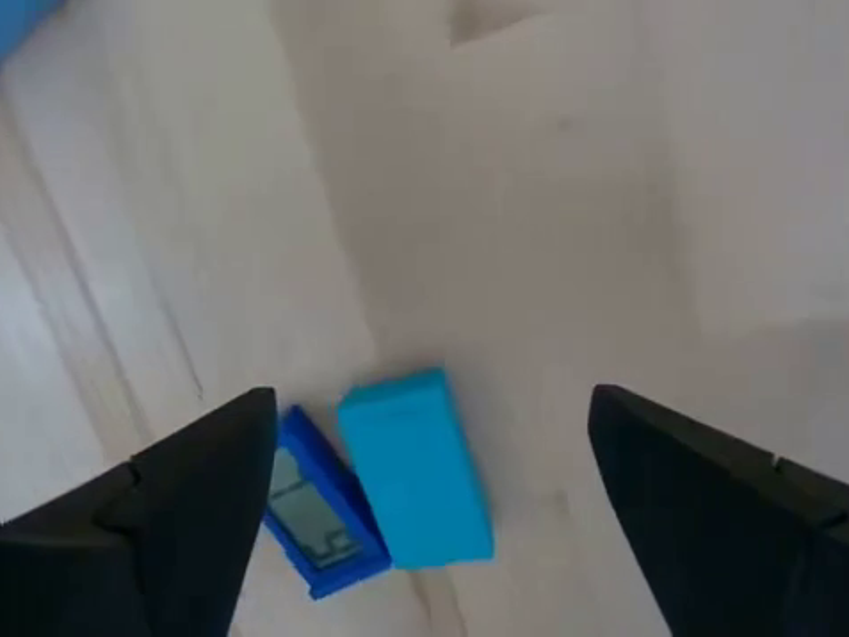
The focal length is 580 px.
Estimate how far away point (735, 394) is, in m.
0.17
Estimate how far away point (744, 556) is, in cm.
6.7
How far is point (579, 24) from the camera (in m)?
0.15
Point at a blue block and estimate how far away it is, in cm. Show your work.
Pixel: (401, 431)
Edges: (387, 382), (444, 564)
Apparent size = √((444 − 387)² + (564 − 382)²) = 191 px
True size ≈ 6.3 cm
Distance = focal length × true size ÷ apparent size = 580 × 6.3 ÷ 191 = 19.1 cm
